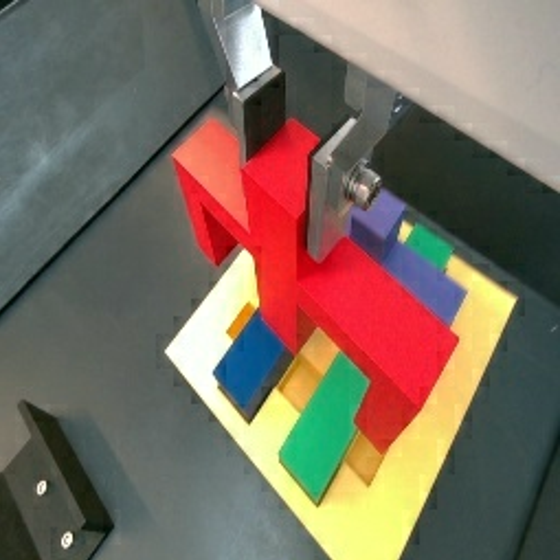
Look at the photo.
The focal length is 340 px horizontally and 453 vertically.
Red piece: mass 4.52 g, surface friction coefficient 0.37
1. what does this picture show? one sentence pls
A robot gripper holds a red block-like piece above a yellow puzzle-style board with coloured pieces on it.
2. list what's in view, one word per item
Gripper, blocks, board, bracket, screws, surface
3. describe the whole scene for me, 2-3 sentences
A metal two-finger gripper is holding a red angular piece over a yellow board. Green, blue and purple pieces sit on the board, which has some recessed slots. The board rests on a dark grey surface, with a black bracket held by screws at the lower left.
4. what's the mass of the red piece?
The red piece has a mass of 4.52 g.
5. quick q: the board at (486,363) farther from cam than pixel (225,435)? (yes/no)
No.
